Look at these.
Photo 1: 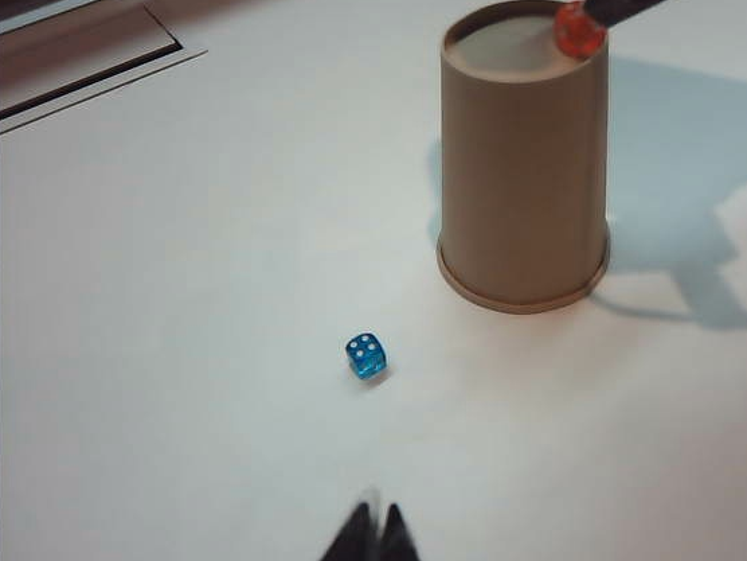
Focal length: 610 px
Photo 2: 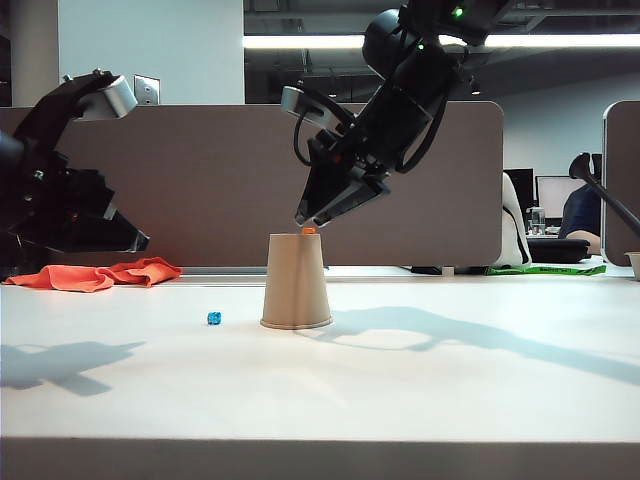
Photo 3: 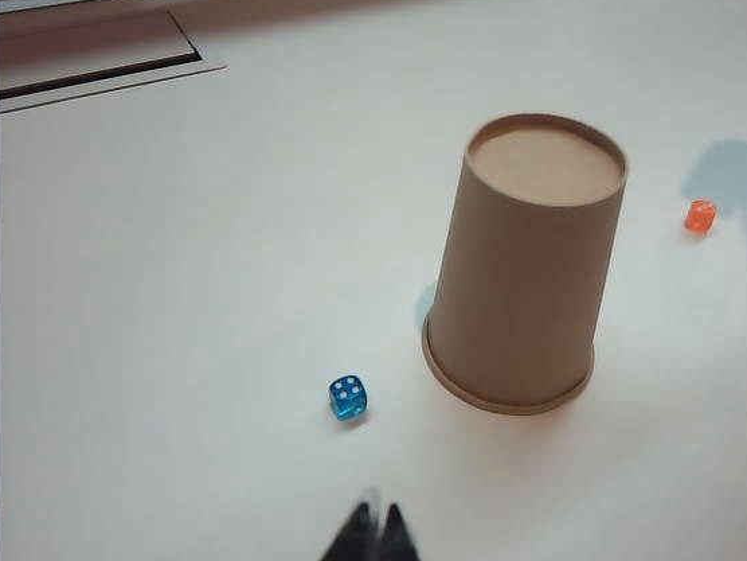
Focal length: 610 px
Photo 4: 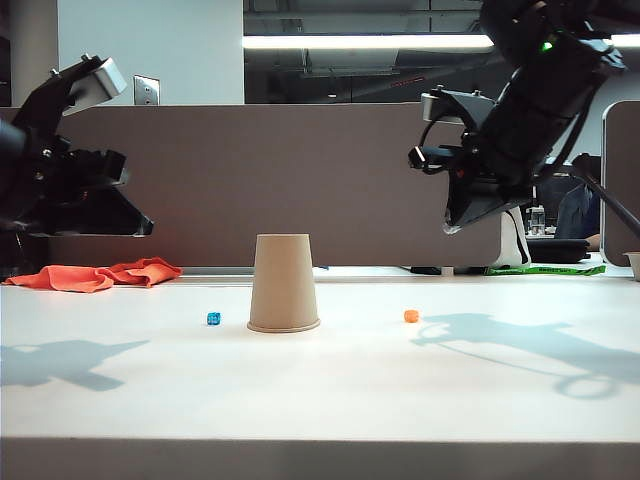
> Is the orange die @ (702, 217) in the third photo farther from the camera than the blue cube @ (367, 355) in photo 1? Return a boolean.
True
